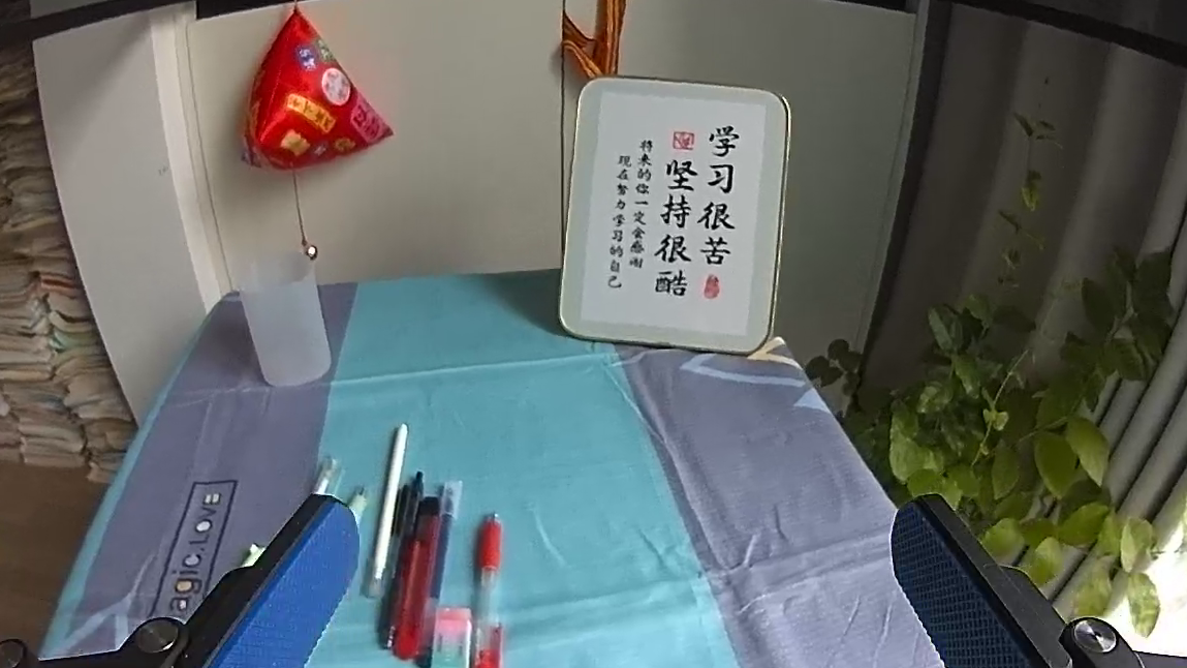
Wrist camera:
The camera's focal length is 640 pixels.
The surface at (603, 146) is 16.1 cm above the table.
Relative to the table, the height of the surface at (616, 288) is 4.6 cm.
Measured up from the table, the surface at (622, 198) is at 11.9 cm.
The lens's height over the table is 31.7 cm.
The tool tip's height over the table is 22.0 cm.
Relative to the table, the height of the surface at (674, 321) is 2.5 cm.
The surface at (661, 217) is 10.6 cm above the table.
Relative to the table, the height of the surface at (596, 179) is 13.3 cm.
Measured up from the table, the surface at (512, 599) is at 0.0 cm.
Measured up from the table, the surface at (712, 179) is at 14.2 cm.
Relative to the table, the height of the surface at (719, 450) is 0.0 cm.
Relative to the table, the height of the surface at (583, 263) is 6.4 cm.
